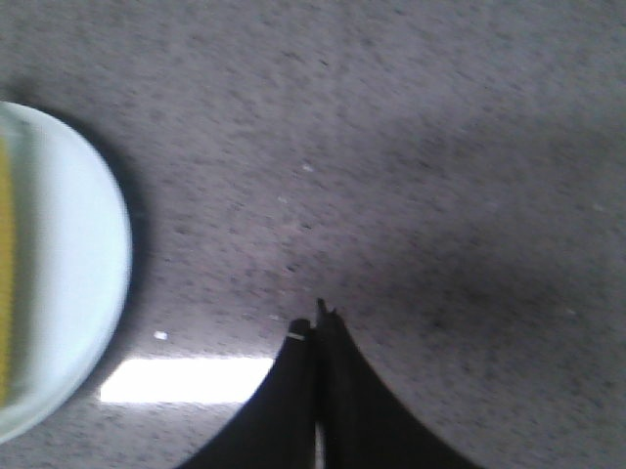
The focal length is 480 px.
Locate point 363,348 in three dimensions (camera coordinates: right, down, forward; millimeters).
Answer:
(27, 64, 248)

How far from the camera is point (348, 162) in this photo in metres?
0.262

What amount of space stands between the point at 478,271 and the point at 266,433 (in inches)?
8.00

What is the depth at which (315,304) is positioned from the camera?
0.253 metres

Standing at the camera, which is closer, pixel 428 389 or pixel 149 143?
pixel 428 389

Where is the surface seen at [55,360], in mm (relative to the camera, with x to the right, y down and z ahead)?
(-133, 71, 253)

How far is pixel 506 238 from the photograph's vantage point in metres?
0.251

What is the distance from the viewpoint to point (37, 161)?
267 mm

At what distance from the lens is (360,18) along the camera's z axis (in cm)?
27.3

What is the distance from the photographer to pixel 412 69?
0.267 m

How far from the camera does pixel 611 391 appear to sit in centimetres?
23.8

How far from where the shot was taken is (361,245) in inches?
10.04

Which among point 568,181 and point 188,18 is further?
point 188,18

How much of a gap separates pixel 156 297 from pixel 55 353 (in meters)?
0.058

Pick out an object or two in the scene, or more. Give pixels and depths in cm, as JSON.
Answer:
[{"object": "plate", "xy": [79, 263], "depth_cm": 26.0}]

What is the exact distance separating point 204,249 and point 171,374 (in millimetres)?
67

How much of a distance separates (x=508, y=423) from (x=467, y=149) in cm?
14.0
